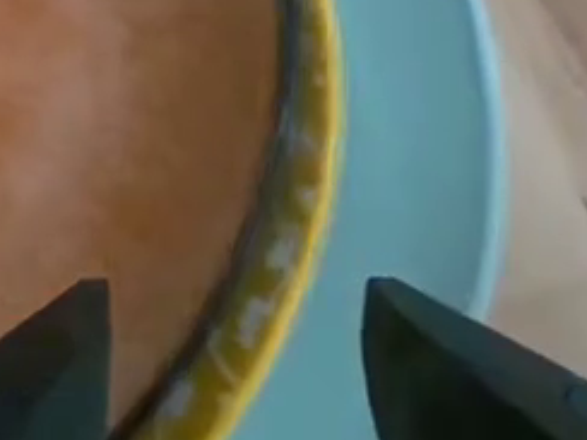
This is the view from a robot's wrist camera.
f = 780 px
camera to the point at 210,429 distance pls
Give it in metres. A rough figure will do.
0.13 m

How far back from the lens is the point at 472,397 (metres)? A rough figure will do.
0.08 m

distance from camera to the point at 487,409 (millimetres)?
76 mm

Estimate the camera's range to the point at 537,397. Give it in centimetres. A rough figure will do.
7 cm

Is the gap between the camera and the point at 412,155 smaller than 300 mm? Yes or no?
Yes

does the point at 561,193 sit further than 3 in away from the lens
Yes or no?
Yes

